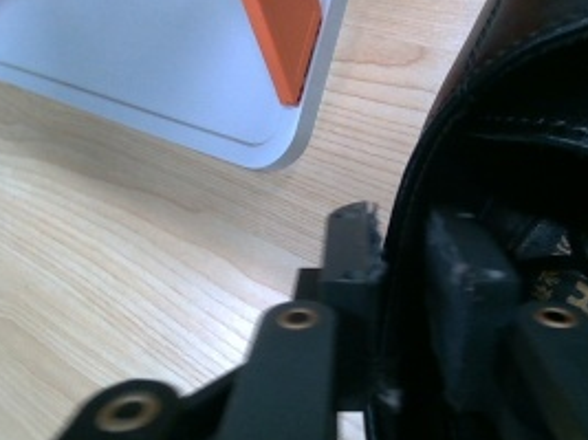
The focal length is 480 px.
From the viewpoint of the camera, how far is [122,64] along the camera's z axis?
252 mm

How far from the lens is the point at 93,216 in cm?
28.1

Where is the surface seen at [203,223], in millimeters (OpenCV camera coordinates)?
(-42, 2, 238)

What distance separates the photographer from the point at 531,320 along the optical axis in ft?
0.217

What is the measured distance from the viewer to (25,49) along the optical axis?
0.296 metres

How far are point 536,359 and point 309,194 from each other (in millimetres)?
150

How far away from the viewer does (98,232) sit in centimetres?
28.0

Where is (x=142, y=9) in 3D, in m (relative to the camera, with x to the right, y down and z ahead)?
(-0.072, -0.102, 0.243)

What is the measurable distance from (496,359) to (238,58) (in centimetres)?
17.5

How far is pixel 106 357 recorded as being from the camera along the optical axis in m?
0.280

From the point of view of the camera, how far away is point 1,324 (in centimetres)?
33.5

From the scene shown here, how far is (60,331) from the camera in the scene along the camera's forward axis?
0.989 feet

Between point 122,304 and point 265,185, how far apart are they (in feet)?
0.370

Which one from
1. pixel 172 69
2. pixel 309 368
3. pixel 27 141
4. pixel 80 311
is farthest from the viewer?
pixel 27 141

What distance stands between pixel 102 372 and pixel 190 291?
84mm

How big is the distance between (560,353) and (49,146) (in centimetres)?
30.4

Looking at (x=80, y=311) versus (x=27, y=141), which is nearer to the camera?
(x=80, y=311)

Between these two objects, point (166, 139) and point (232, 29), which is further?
point (166, 139)

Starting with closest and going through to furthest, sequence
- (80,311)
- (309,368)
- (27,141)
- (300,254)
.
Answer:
(309,368) < (300,254) < (80,311) < (27,141)

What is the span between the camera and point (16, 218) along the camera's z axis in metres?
0.320

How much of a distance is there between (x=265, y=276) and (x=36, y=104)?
0.617 ft

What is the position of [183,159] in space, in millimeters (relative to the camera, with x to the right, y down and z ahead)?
(-52, -30, 243)
